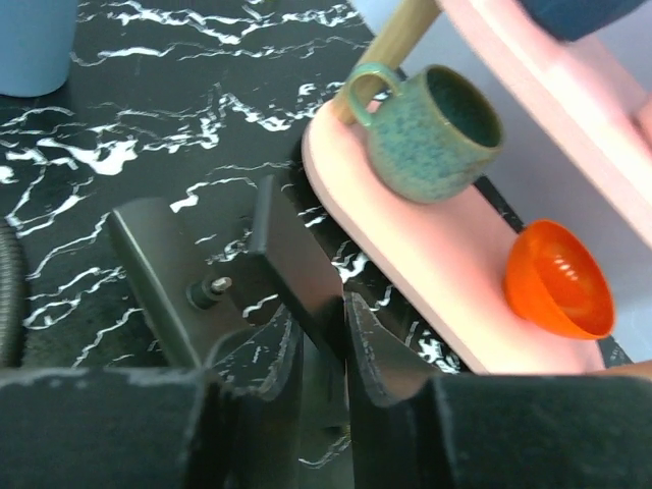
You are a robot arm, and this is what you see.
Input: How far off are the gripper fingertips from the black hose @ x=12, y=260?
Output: My estimate: 18.0 cm.
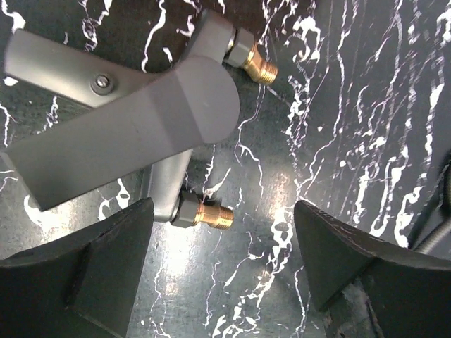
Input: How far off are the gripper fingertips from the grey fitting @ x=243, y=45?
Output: My estimate: 14.2 cm.
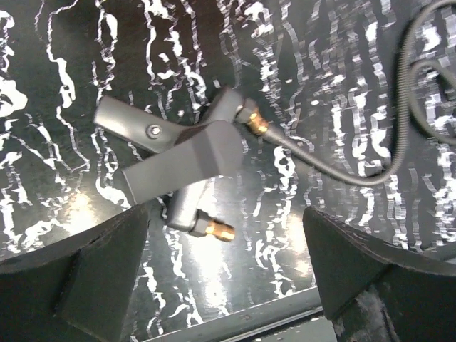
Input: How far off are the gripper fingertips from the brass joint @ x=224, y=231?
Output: My estimate: 17.7 cm.
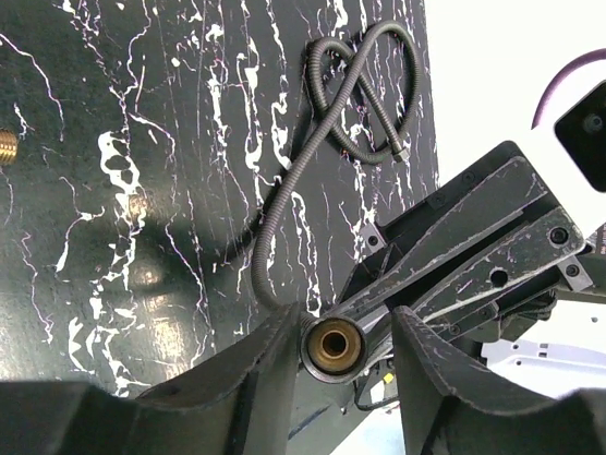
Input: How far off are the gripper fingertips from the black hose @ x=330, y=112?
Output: My estimate: 36.4 cm.
